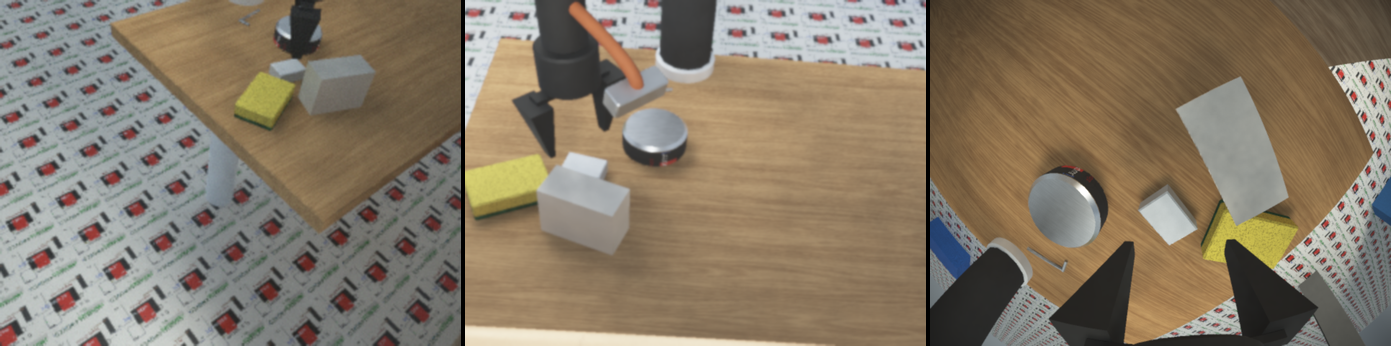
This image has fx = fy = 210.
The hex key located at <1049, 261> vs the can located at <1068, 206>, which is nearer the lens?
can
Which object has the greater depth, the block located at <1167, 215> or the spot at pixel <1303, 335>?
spot at pixel <1303, 335>
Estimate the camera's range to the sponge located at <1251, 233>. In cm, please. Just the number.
18.9
